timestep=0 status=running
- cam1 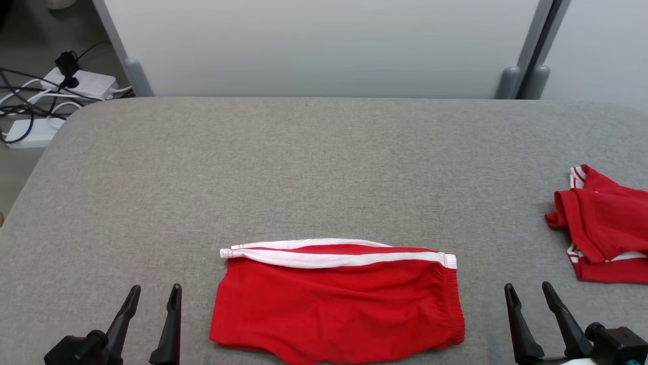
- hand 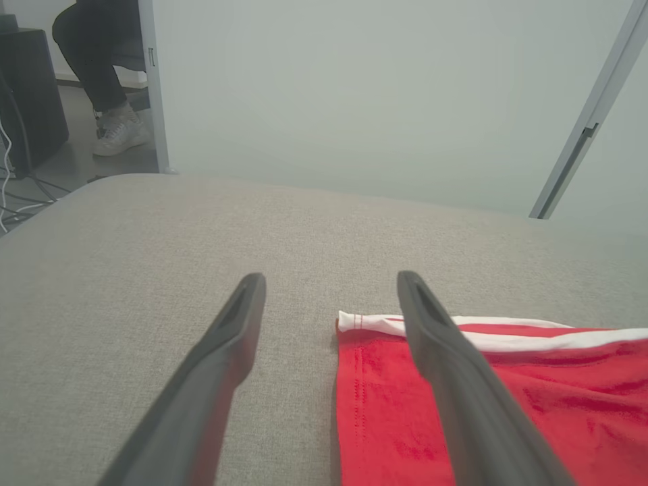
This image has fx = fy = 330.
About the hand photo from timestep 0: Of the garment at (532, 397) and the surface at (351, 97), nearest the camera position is the garment at (532, 397).
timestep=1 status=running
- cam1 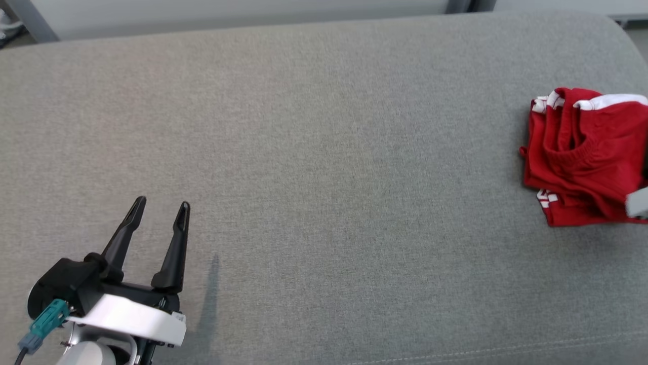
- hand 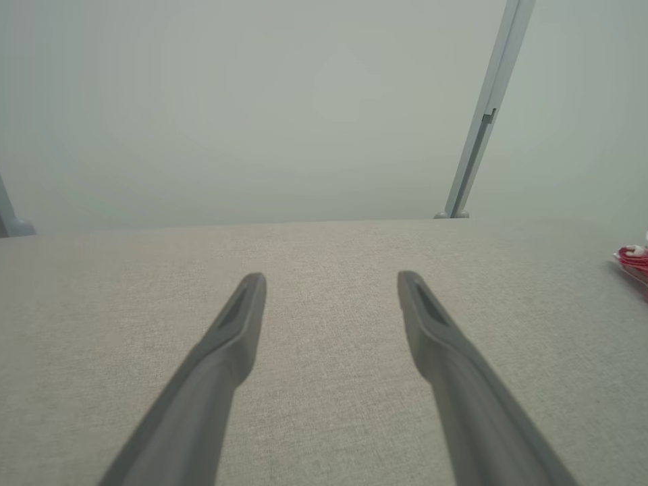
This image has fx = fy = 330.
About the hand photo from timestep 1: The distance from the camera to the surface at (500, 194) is 91 cm.
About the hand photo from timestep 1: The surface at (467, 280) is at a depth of 35 cm.
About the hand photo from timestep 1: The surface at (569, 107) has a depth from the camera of 81 cm.
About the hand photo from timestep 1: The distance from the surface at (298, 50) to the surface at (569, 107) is 70 cm.
